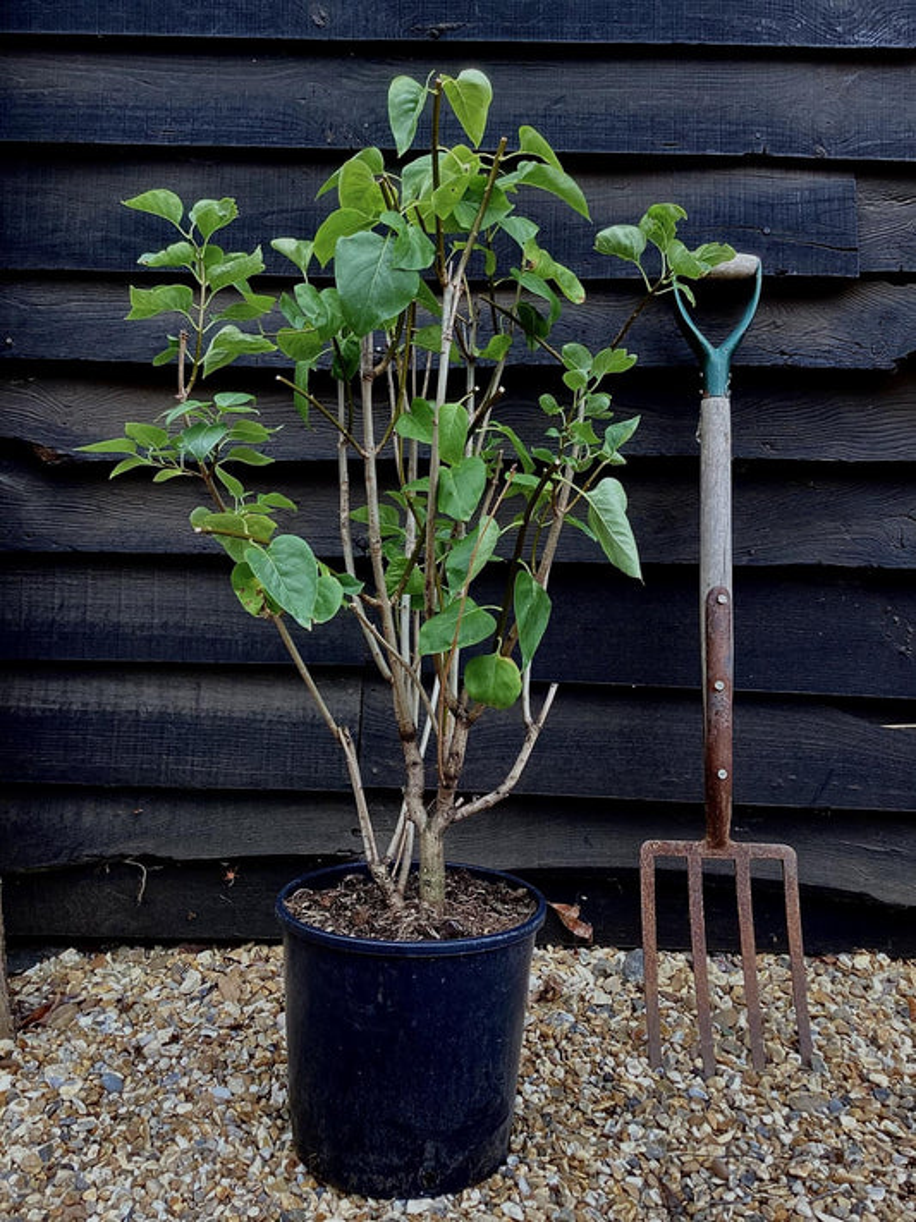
[INFO] the teal d-shaped handle grip located at 727,346 max extent (m): 0.2
[INFO] the potted lilac plant located at 406,585 z distance from camera (m): 1.5
[INFO] longest side of the potted lilac plant located at 406,585 (m): 1.2
